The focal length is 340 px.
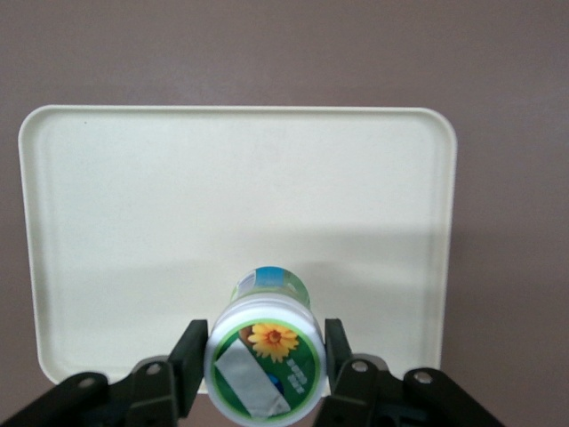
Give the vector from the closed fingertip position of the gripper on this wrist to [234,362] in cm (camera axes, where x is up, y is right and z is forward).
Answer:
(-0.7, -1.2, -1.5)

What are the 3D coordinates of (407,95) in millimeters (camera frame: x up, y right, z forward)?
(105, 105, 301)

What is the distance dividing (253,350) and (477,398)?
0.31 meters

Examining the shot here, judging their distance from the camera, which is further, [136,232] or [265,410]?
[136,232]

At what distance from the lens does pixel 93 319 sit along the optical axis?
332 millimetres

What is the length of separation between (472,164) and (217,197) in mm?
233

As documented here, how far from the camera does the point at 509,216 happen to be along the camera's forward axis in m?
0.31

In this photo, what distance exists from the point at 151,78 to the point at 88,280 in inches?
7.84

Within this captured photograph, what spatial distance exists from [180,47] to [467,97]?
0.26m

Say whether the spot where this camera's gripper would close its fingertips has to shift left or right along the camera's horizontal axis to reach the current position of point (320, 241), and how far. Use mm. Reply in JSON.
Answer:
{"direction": "right", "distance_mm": 39}

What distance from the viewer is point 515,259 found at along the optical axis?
1.038 ft

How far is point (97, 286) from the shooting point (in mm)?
328

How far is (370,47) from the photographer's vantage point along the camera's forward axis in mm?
297

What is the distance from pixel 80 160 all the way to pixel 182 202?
102 millimetres

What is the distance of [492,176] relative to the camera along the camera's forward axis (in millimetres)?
308

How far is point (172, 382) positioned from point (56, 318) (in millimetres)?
303

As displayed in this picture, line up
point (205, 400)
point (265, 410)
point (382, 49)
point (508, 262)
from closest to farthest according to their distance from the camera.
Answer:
point (265, 410) → point (382, 49) → point (508, 262) → point (205, 400)

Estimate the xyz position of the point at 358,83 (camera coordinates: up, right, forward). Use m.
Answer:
(0.115, 0.062, 0.301)

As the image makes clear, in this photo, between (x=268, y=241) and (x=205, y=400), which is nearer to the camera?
(x=268, y=241)

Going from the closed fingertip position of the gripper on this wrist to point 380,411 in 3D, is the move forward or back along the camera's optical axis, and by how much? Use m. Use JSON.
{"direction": "back", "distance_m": 0.064}

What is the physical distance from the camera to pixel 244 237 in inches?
12.55

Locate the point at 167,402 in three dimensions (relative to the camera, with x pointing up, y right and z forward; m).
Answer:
(-0.048, -0.031, 0.087)

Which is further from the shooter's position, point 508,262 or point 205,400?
point 205,400

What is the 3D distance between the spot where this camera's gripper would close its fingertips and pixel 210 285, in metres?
0.18

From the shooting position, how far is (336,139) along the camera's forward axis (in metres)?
0.31

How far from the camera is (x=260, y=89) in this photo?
0.30 metres

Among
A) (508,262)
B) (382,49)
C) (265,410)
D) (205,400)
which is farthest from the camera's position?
(205,400)
